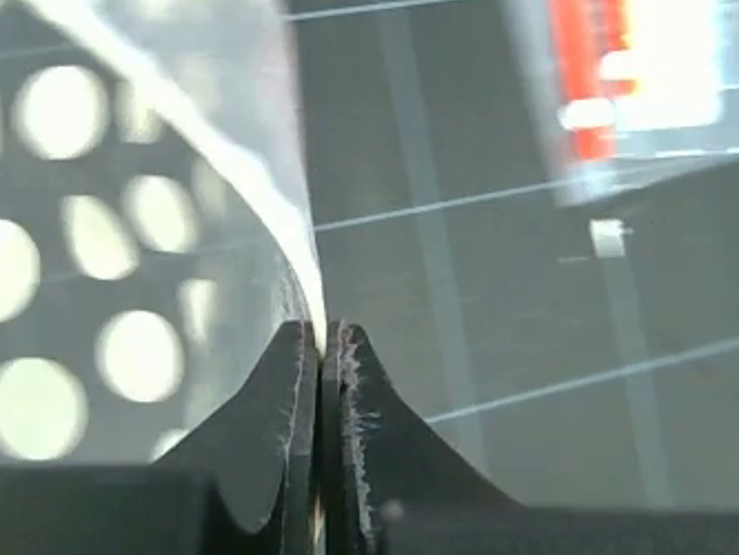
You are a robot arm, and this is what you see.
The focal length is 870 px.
the spot at pixel [63, 158] depth value: 16.2 inches.
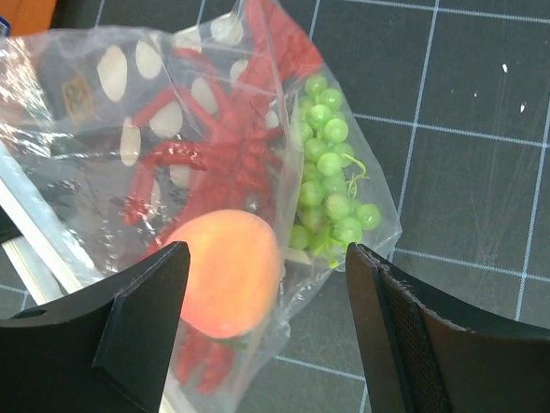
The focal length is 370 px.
the spot at pixel [438, 186] depth value: 12.0 inches.
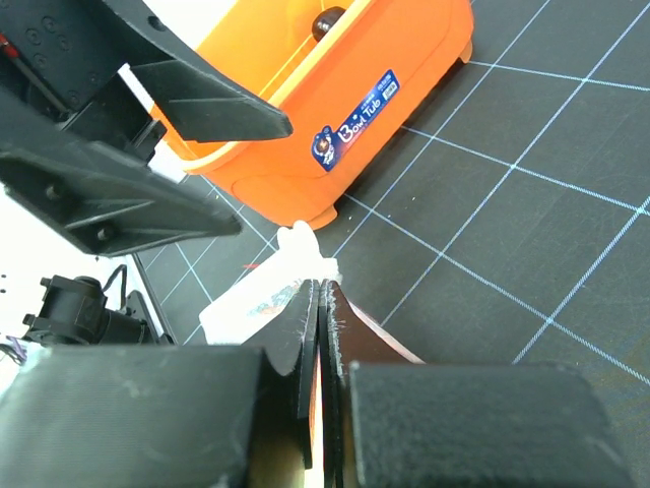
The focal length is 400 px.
the spot at pixel [593, 355] depth value: 10.6 inches.
